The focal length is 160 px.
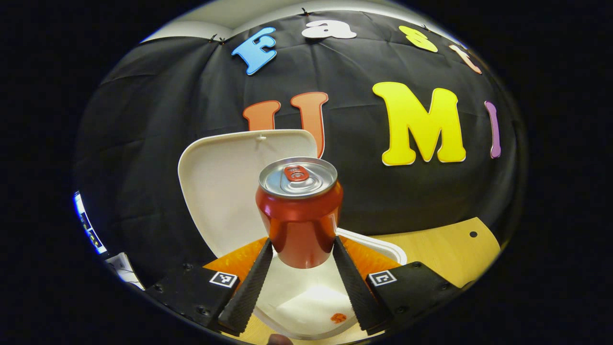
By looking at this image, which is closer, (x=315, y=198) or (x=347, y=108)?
(x=315, y=198)

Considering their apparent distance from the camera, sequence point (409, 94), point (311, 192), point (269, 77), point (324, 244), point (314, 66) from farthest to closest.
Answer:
point (269, 77)
point (314, 66)
point (409, 94)
point (324, 244)
point (311, 192)

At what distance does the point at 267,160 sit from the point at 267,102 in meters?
0.407

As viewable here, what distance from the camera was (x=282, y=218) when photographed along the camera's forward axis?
81 millimetres

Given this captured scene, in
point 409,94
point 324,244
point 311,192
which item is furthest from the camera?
point 409,94

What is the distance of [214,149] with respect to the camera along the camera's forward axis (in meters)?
0.120

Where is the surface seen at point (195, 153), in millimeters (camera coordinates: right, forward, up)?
(-95, 106, 22)

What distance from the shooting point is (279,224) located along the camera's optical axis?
0.280 feet

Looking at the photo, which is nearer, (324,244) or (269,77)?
(324,244)

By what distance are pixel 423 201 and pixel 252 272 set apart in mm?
512

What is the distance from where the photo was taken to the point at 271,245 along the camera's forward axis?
0.127 metres

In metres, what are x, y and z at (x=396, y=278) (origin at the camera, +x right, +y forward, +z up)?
(0.052, 0.056, -0.066)

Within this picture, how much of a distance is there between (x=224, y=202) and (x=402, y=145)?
443 millimetres

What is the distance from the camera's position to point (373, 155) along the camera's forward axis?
0.398m

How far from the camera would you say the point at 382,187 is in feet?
1.340

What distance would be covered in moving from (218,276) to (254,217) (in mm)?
109

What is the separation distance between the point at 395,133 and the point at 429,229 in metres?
0.466

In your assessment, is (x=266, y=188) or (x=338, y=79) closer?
(x=266, y=188)

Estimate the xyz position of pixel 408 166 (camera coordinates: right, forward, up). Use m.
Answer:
(0.297, 0.371, 0.033)

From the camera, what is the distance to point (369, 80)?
0.354 meters

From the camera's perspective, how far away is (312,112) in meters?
0.427

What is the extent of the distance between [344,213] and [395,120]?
0.360 meters

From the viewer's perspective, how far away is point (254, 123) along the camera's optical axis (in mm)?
483
